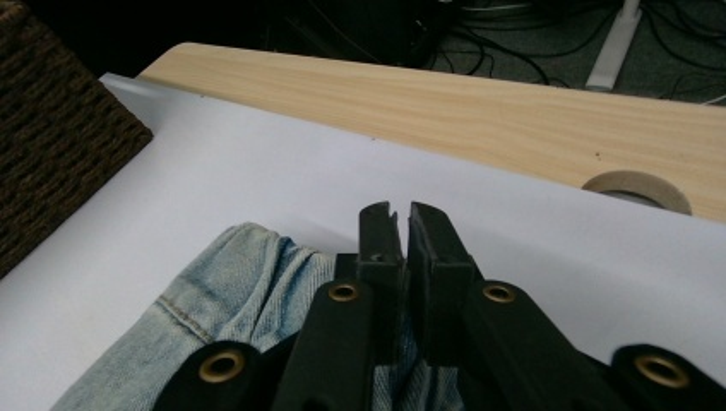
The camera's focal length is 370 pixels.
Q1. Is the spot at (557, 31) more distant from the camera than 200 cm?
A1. no

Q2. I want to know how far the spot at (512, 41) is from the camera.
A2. 134.2 cm

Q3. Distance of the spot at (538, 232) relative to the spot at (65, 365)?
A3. 27.0 cm

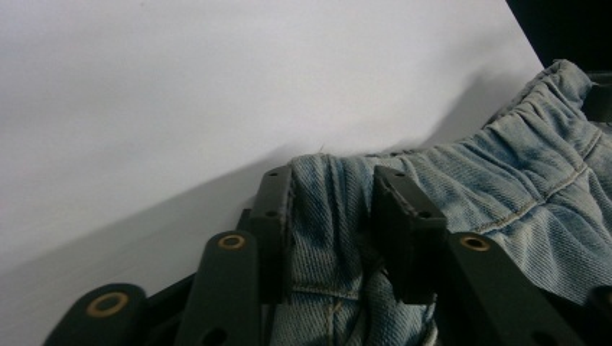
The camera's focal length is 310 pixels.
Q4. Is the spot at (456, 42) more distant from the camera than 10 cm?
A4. yes

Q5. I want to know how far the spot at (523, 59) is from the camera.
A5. 31.7 cm

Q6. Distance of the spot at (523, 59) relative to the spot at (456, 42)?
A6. 13.2 cm

